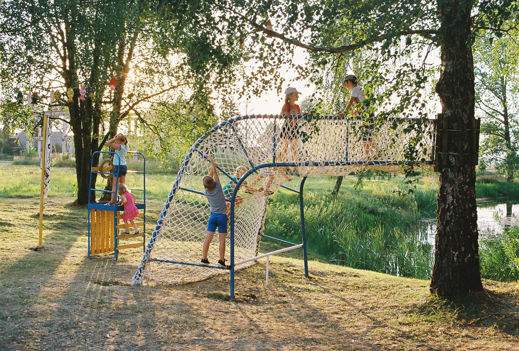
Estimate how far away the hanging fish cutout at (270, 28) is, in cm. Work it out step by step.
Edges: (268, 18), (270, 37)
True span ≈ 25.4 cm
Apparent span = √((270 − 268)² + (37 − 18)²) = 19 px
Focal length ≈ 400 px
Distance from the camera = focal length × true span ÷ apparent span = 400 × 25.4 ÷ 19 = 534.7 cm
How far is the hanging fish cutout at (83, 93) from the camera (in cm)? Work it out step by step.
Edges: (82, 84), (83, 100)
True span ≈ 29.9 cm
Apparent span = √((83 − 82)² + (100 − 84)²) = 16 px
Distance from the camera = focal length × true span ÷ apparent span = 400 × 29.9 ÷ 16 = 747.5 cm
